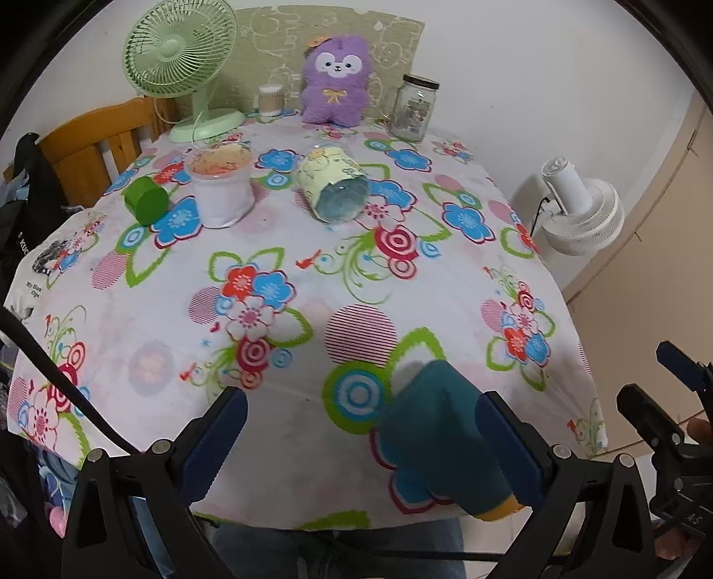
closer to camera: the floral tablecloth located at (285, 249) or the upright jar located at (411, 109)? The floral tablecloth
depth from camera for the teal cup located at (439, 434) 13.7 cm
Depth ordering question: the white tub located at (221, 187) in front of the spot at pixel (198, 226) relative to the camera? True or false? True
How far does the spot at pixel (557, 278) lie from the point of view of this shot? 108.6 cm
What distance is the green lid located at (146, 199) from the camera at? 22.5 cm
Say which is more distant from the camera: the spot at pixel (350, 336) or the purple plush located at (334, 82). The purple plush located at (334, 82)
